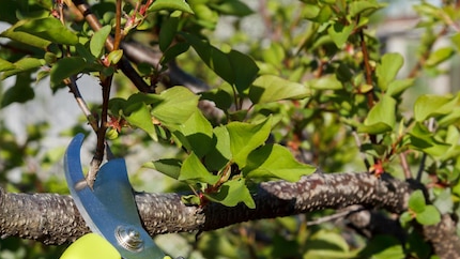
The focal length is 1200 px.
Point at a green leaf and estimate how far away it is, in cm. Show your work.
Position in the image: (226, 63)
Edge pixels: (182, 34), (253, 80)
Apparent span = sqrt((253 - 182)^2 + (80 - 34)^2) = 85 px
Physical span ≈ 4.9 cm
Distance = focal length * physical span / apparent span = 1200 * 4.9 / 85 = 69.2 cm
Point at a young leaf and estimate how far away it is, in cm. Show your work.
Position in the image: (41, 32)
Edge pixels: (4, 31), (76, 35)
Apparent span = sqrt((76 - 4)^2 + (35 - 31)^2) = 72 px
Physical span ≈ 3.7 cm
Distance = focal length * physical span / apparent span = 1200 * 3.7 / 72 = 61.7 cm
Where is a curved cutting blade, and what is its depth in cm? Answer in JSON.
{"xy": [111, 208], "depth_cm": 63.1}
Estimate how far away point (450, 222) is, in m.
0.847
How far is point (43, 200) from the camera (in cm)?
63.4
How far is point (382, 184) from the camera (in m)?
0.779
